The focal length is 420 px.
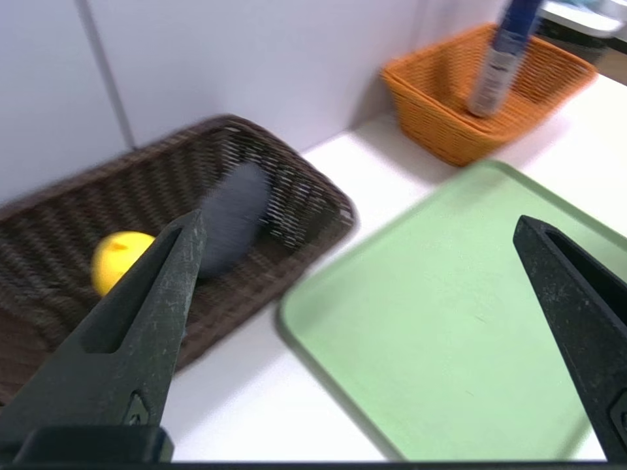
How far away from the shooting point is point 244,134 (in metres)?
0.429

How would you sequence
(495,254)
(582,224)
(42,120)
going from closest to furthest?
(42,120) < (495,254) < (582,224)

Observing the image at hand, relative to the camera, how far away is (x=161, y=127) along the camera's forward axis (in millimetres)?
410

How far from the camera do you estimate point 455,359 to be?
386mm

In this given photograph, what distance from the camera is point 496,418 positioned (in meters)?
0.353

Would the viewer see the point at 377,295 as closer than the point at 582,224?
Yes

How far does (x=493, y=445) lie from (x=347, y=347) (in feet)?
0.476

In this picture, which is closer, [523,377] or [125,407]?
[125,407]

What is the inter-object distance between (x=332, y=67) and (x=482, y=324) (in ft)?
1.133

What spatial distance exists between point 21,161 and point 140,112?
10.3 centimetres

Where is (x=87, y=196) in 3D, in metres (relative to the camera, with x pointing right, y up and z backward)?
(-0.200, 0.034, -0.378)

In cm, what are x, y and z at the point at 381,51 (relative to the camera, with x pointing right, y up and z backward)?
(9.1, 24.7, -56.5)

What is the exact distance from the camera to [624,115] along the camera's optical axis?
0.668m

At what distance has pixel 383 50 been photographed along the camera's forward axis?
0.565m

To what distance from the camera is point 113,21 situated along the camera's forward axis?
32.4 cm

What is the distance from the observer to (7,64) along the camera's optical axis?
0.970 feet

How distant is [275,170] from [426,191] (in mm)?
214

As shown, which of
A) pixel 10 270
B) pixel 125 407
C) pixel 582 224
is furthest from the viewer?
pixel 582 224

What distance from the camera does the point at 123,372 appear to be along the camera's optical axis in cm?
7.1

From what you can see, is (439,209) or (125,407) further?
(439,209)

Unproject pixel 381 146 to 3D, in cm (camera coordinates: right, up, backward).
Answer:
(9.6, 12.4, -58.8)

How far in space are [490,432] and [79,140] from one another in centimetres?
42.5

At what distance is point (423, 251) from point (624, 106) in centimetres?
51.4
